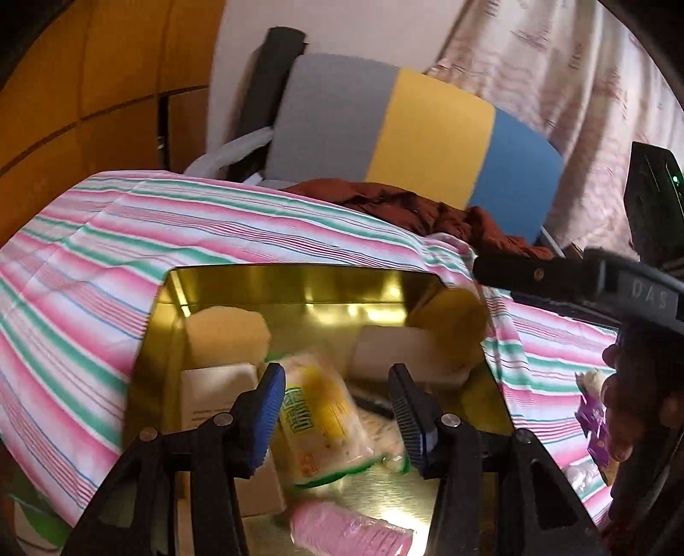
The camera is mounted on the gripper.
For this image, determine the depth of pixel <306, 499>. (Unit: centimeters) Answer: 14.9 centimetres
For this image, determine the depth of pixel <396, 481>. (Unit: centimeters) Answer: 17.0 centimetres
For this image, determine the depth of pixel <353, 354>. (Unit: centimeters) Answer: 21.3 centimetres
